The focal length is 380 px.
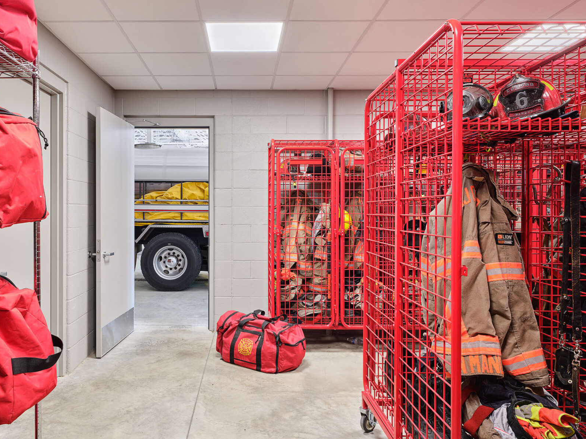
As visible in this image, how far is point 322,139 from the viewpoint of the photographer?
4.00 meters

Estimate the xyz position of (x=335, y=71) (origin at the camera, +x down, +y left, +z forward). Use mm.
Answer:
(-1408, -407, 3581)

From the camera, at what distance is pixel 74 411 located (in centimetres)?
243

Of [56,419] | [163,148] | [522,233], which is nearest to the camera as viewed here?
[522,233]

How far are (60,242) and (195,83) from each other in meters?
1.98

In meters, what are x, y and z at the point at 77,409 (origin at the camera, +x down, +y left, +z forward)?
(1.22, 1.38, 2.45)

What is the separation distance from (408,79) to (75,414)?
2705 millimetres

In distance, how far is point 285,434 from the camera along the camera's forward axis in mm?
2170

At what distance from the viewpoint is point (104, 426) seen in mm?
2251

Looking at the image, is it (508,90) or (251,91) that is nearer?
(508,90)

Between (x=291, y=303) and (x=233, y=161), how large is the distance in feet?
5.41

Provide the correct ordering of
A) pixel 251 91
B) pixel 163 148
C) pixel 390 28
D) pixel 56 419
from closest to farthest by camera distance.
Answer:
pixel 56 419 < pixel 390 28 < pixel 251 91 < pixel 163 148

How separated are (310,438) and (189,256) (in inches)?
168

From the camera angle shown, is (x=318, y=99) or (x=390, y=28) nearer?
(x=390, y=28)

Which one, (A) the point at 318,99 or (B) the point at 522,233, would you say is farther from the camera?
(A) the point at 318,99

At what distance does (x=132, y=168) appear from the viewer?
4.10 m

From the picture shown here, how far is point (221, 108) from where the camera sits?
13.5ft

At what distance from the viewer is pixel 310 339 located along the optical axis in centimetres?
380

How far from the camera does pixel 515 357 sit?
142cm

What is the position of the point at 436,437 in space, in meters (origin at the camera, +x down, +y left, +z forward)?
(0.78, -0.52, 1.34)

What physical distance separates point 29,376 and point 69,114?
2499 mm

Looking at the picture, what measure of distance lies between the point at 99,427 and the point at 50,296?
124 centimetres

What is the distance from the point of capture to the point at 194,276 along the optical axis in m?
6.03
